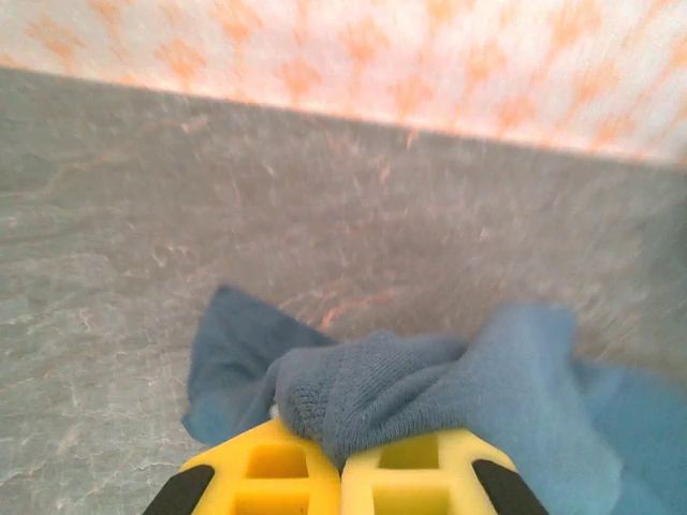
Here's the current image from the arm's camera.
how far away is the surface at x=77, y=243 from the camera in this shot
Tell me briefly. The camera is 41.8 centimetres from the surface at x=77, y=243.
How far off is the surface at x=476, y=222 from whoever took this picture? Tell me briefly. I'd estimate 50.5 centimetres.
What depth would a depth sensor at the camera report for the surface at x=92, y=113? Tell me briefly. It's roughly 49.2 centimetres from the lens.
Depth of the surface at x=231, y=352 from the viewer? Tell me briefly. Around 37.9 centimetres.
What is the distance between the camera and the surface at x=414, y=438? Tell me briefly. The depth is 7.2 centimetres.
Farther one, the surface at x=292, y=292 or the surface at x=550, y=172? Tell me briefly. the surface at x=550, y=172
